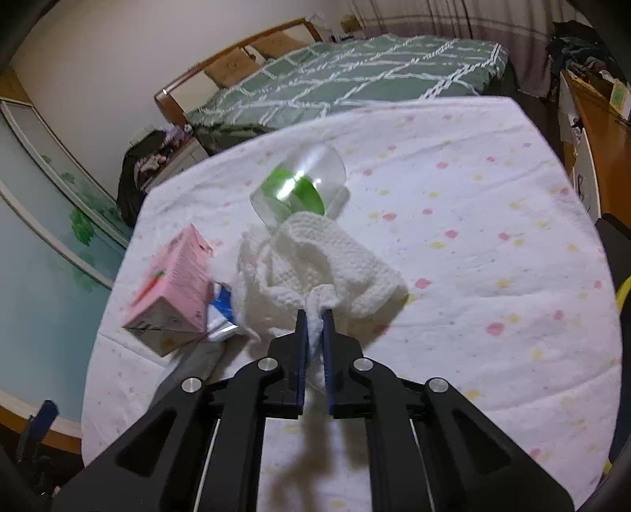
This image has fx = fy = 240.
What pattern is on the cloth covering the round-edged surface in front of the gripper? It is white with small scattered pink and yellow spots.
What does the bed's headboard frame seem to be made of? Brown wood
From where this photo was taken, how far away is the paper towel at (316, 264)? Estimated at 13.3 centimetres.
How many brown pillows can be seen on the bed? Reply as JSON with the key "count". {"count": 2}
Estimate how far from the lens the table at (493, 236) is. It's 13.1 centimetres away.
